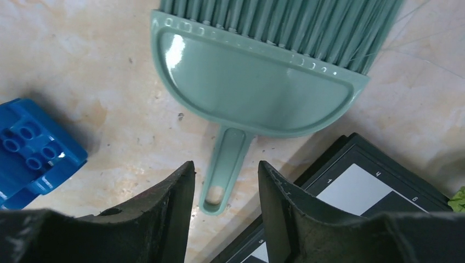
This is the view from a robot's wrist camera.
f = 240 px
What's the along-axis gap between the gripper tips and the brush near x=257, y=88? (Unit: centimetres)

3 cm

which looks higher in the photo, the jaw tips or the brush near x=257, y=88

The brush near x=257, y=88

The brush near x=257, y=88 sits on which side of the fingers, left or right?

Right

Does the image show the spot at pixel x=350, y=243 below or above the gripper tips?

Below

